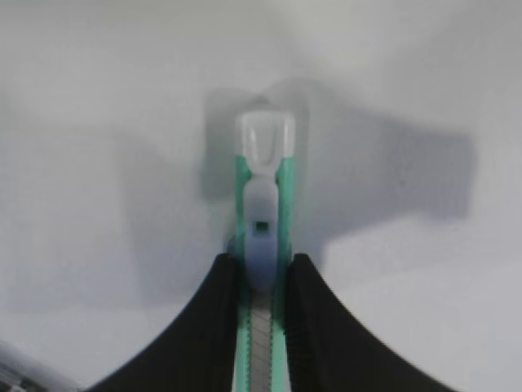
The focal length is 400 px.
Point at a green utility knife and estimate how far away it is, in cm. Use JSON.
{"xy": [265, 132], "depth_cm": 9.7}
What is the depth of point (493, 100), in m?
0.107
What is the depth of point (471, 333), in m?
0.130
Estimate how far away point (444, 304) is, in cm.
12.6
